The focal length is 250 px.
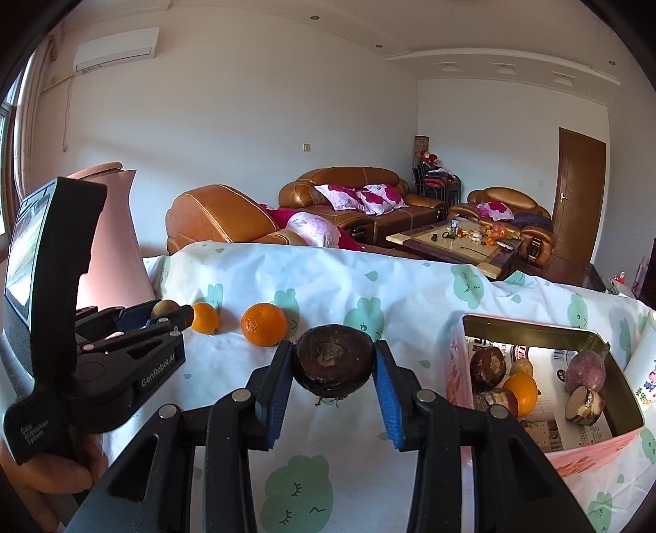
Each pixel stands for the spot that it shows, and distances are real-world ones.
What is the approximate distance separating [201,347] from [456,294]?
27.8 centimetres

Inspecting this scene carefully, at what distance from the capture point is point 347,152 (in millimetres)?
3002

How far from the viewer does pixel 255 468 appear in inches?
5.12

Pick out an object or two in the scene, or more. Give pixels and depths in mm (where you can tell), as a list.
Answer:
- purple root [584,367]
- white carton [646,369]
- dark brown round fruit [334,367]: 102 mm
- open tin box [615,369]

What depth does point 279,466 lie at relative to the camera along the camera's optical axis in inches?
5.24

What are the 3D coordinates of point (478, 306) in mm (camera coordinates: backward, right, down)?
(-229, 154, 25)

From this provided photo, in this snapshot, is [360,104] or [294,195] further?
[360,104]

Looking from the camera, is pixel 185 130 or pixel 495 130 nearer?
pixel 185 130

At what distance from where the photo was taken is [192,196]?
3.695ft

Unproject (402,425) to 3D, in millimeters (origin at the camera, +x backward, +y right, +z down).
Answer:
(-64, 21, 42)

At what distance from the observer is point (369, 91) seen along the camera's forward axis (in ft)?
9.358

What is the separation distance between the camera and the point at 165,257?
33.0cm

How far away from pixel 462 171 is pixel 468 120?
97.5 centimetres

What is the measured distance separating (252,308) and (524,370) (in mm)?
272

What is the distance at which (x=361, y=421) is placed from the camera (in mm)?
169

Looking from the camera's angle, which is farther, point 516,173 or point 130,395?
point 516,173

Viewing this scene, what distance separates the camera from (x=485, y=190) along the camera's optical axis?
3180mm

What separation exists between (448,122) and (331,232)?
3861 mm
